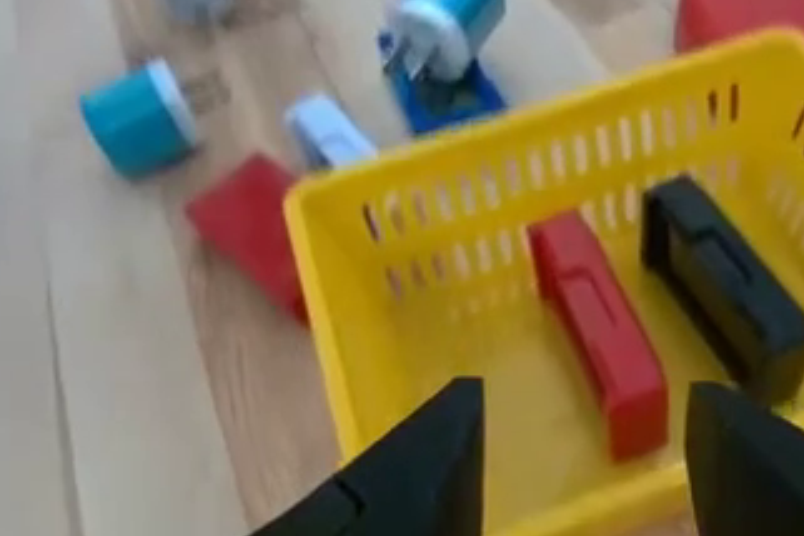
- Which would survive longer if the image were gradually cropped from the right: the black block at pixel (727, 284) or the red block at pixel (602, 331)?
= the red block
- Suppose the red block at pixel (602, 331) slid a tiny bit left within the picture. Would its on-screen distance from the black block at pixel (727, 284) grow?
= yes
